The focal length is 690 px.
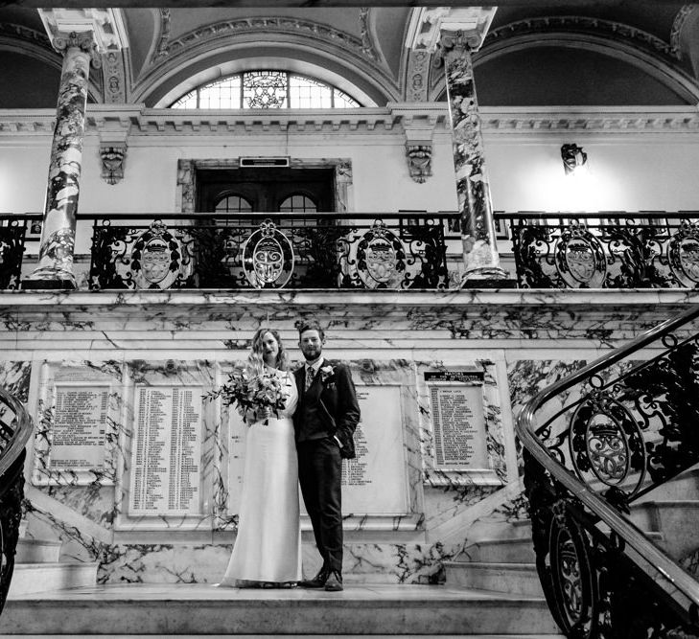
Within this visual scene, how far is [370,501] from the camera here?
24.0 feet

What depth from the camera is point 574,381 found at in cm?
487

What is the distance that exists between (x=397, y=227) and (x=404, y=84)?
19.4 ft

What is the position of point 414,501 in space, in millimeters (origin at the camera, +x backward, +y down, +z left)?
(-7336, 1938, -694)

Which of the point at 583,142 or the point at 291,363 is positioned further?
the point at 583,142

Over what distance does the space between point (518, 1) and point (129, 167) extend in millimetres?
10208

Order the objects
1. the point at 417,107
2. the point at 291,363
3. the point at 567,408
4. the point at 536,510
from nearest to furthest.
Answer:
the point at 536,510 < the point at 567,408 < the point at 291,363 < the point at 417,107

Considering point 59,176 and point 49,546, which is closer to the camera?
point 49,546

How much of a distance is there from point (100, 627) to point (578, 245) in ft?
23.4

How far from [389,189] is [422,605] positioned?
9656 millimetres

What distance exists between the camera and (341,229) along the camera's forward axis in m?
9.20

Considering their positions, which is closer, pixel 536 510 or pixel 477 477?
pixel 536 510

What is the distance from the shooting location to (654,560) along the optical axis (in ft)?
9.59

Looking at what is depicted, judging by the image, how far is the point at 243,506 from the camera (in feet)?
18.1

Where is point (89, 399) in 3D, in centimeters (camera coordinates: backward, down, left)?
(-759, 89, 286)

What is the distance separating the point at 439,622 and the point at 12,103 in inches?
516

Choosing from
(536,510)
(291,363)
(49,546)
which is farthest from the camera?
(291,363)

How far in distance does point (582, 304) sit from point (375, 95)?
762cm

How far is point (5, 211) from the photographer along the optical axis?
12.5 m

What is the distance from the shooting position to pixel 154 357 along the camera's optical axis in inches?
308

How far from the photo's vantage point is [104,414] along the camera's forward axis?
7523 mm

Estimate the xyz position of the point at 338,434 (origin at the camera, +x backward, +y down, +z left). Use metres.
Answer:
(-5.42, 0.90, 0.08)

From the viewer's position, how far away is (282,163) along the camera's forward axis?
12930mm
